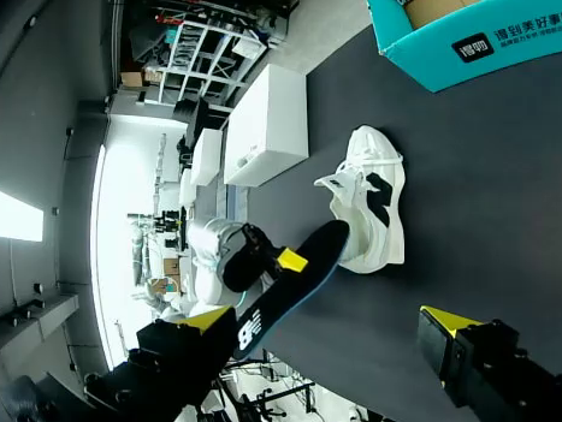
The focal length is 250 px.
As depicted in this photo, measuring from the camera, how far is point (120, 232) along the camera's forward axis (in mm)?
4031

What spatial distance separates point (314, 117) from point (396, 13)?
1.266ft

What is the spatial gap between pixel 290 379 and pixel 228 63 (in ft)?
15.968

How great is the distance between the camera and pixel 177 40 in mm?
2714

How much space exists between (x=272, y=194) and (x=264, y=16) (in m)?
3.211

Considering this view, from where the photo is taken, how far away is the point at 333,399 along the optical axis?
63.47 inches

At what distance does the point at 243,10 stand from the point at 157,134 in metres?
2.892

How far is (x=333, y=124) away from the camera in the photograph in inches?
24.52

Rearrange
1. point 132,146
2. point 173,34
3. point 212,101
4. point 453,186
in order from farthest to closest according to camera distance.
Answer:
point 212,101 > point 132,146 > point 173,34 > point 453,186

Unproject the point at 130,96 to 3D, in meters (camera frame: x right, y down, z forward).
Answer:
(-3.273, -2.350, 4.236)

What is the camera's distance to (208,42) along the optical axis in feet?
11.781

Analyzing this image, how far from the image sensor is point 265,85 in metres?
0.699

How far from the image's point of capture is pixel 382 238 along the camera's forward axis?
1.304 feet

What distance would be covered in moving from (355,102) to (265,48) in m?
3.292

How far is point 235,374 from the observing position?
12.327 ft

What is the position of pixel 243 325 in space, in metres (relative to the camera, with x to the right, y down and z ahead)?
(-0.057, 0.158, 0.327)

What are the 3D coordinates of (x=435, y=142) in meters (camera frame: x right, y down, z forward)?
(0.263, -0.124, 0.370)

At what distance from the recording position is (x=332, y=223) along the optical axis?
404mm

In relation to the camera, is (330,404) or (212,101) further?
(212,101)

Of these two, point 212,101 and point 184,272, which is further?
point 212,101

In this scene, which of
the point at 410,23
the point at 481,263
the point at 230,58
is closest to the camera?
the point at 481,263

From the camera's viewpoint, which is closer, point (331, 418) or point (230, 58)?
point (331, 418)

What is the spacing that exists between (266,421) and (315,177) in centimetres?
339.2
